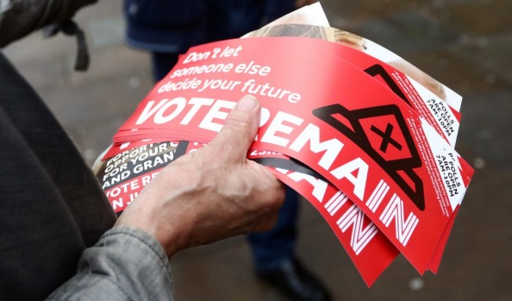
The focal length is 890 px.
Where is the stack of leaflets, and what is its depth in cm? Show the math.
Position in the image: (315, 133)
Edge pixels: (152, 91), (470, 177)
Size in the image = sqrt((470 - 152)^2 + (177 - 91)^2) = 329 px
Real size ≈ 20.0 cm
Distance from the camera = focal length * real size / size in the image = 890 * 20.0 / 329 = 54.1 cm
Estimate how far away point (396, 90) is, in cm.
55.2
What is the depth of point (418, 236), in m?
0.53
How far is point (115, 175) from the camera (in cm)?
54.5
